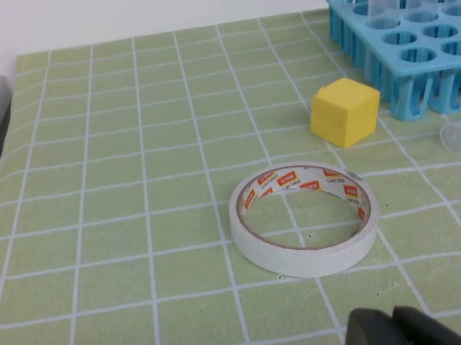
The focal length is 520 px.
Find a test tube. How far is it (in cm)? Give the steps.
Pixel: (383, 15)
Endpoints: (368, 14), (398, 14)
Apparent size = 398 - 368 = 30 px
Actual size ≈ 2.4 cm
Distance from the camera = focal length * actual size / apparent size = 520 * 2.4 / 30 = 41.6 cm
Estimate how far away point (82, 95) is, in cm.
53.0
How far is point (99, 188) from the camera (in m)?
0.41
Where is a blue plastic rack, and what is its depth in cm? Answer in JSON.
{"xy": [410, 60], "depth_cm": 41.7}
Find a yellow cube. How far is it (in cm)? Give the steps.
Pixel: (344, 108)
Endpoints: (313, 100), (375, 125)
Apparent size = sqrt((375 - 313)^2 + (125 - 100)^2) = 67 px
Actual size ≈ 5.3 cm
Distance from the camera = focal length * actual size / apparent size = 520 * 5.3 / 67 = 41.1 cm
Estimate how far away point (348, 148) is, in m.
0.41
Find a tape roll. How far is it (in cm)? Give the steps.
Pixel: (304, 263)
Endpoints: (230, 219), (378, 219)
Apparent size = 378 - 230 = 148 px
Actual size ≈ 8.9 cm
Distance from the camera = focal length * actual size / apparent size = 520 * 8.9 / 148 = 31.3 cm
